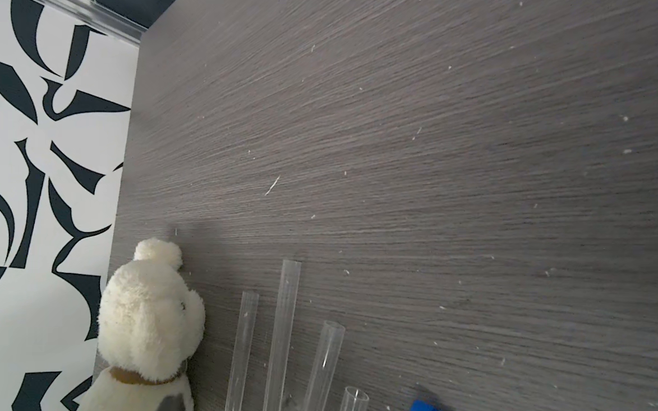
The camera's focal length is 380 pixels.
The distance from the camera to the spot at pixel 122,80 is 701 millimetres.
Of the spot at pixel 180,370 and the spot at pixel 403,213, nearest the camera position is the spot at pixel 403,213.
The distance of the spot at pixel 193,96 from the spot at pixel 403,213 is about 380 millimetres.
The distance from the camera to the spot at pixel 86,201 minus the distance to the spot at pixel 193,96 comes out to 115 millimetres.
